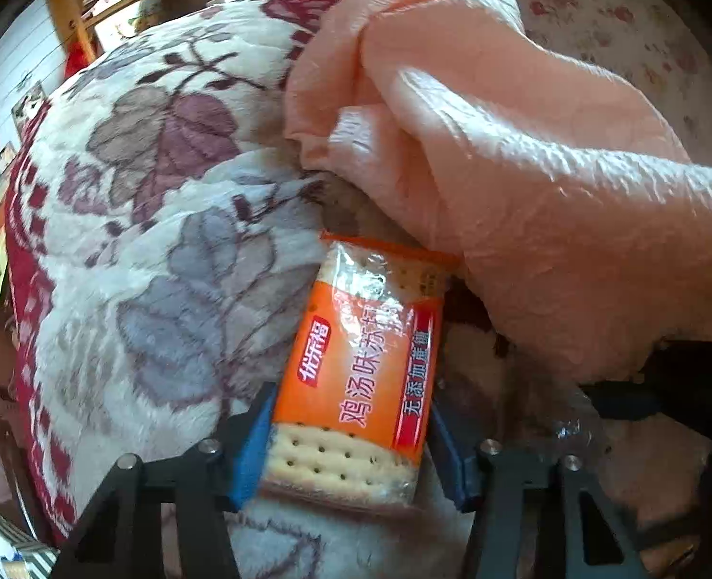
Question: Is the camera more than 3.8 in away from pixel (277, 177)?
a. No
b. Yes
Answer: b.

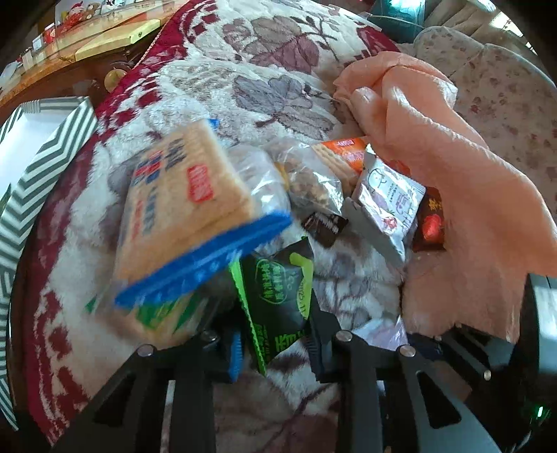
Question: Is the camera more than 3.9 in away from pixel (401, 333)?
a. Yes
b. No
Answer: a.

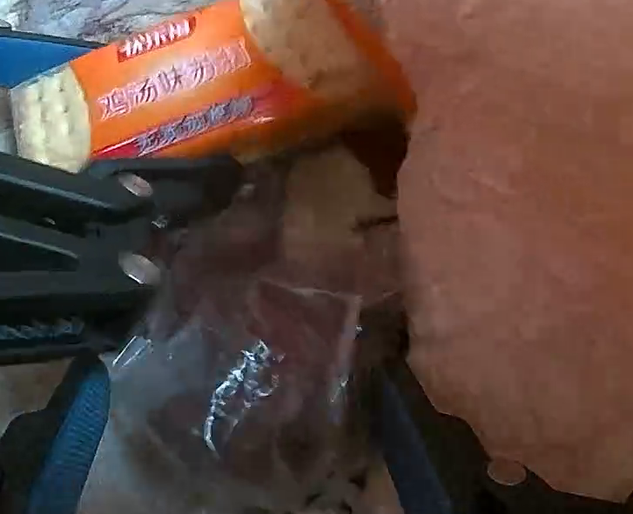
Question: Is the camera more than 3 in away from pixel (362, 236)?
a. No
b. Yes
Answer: b.

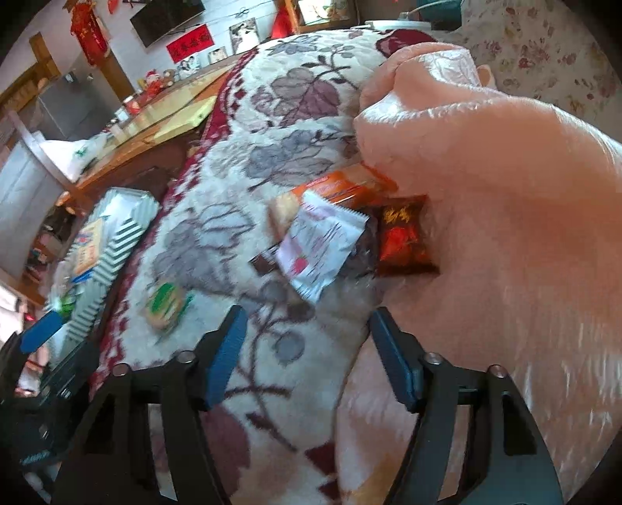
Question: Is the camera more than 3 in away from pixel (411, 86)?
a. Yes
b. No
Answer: a.

